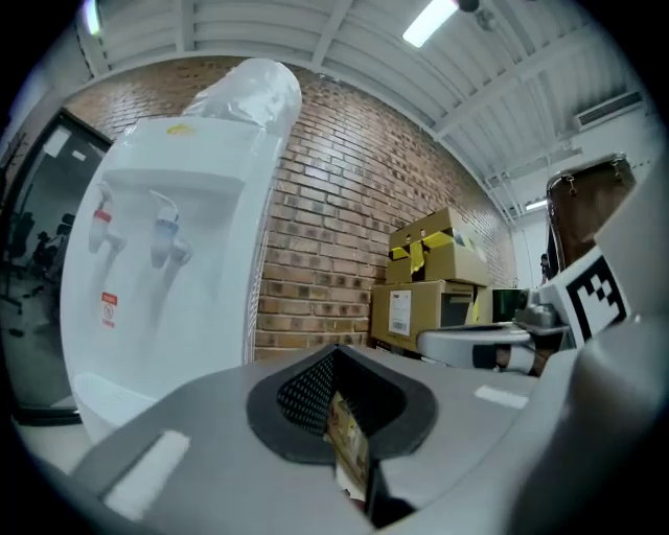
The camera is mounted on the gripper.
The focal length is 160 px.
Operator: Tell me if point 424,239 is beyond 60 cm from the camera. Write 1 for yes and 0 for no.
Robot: 0
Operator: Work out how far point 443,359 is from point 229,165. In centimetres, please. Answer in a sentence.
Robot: The estimated distance from point 229,165 to point 443,359 is 30.5 cm.
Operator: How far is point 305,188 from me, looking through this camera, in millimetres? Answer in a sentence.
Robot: From the lens, point 305,188 is about 643 mm away.
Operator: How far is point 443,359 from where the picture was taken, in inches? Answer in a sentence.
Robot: Measured from the camera, point 443,359 is 4.5 in away.
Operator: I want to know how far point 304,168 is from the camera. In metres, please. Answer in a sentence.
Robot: Point 304,168 lies at roughly 0.654 m from the camera.
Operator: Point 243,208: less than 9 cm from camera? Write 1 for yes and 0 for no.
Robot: 0
